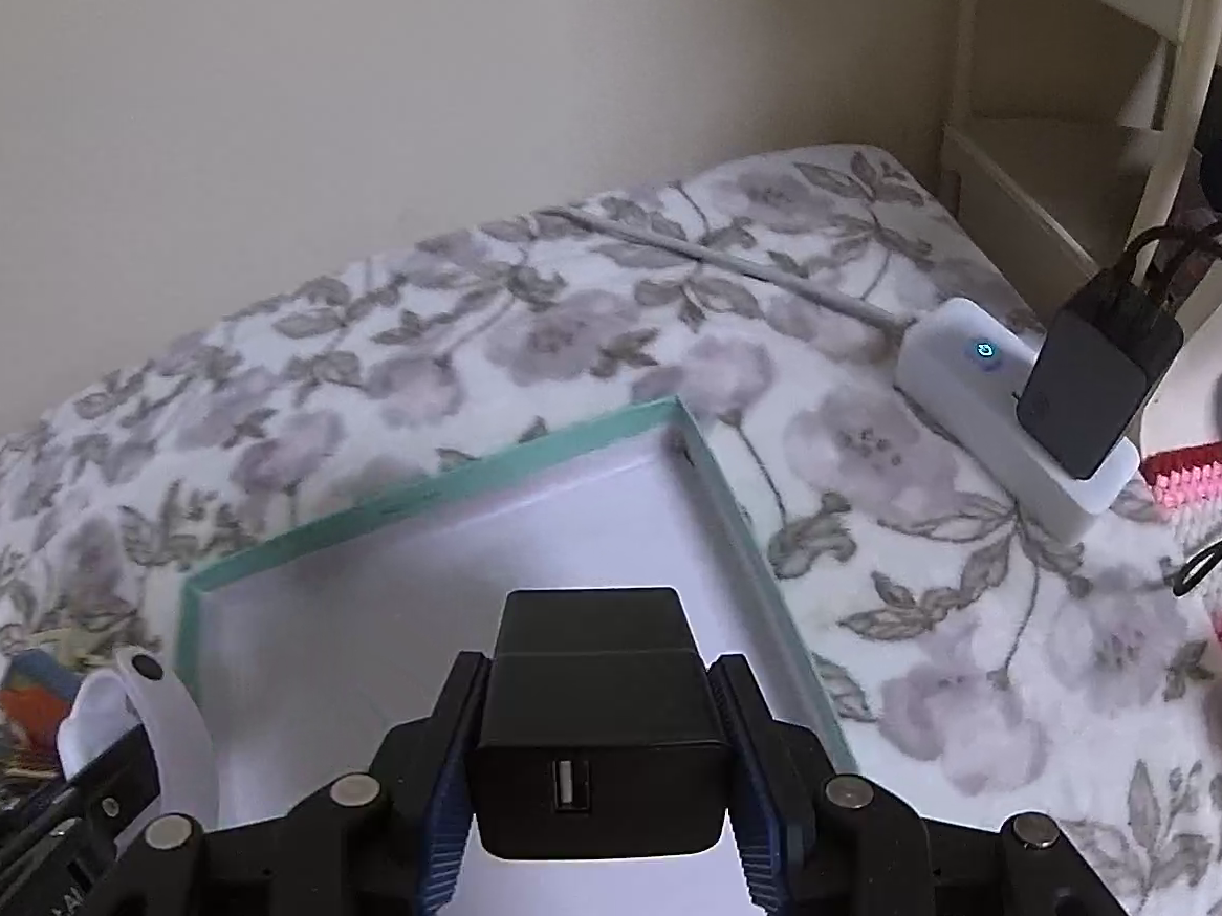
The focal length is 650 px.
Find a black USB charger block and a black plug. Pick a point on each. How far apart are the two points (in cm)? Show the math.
Black USB charger block: at (598, 737), depth ~ 9.2 cm
Black plug: at (1096, 380), depth ~ 16.4 cm
Gap across the image ~ 18.3 cm
Depth gap = 16.4 - 9.2 = 7.2 cm
Total distance = sqrt(gap across the image**2 + depth gap**2) = sqrt(18.3**2 + 7.2**2) = 19.7 cm
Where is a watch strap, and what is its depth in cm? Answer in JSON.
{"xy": [164, 726], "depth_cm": 13.3}
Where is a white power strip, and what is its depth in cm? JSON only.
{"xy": [1002, 412], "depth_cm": 22.2}
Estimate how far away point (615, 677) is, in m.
0.108
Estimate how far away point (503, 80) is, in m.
0.335
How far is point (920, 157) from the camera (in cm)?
41.7
